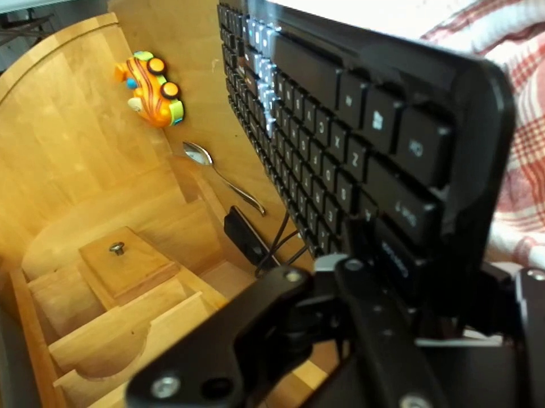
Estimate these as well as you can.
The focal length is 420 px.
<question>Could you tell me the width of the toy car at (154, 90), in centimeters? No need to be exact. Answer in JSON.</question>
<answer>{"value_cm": 8}</answer>
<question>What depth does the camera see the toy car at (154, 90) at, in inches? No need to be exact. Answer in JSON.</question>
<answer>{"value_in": 26}</answer>
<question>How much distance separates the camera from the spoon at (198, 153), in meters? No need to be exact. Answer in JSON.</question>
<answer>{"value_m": 0.71}</answer>
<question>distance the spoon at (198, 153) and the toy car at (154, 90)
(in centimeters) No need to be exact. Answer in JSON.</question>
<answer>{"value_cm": 12}</answer>
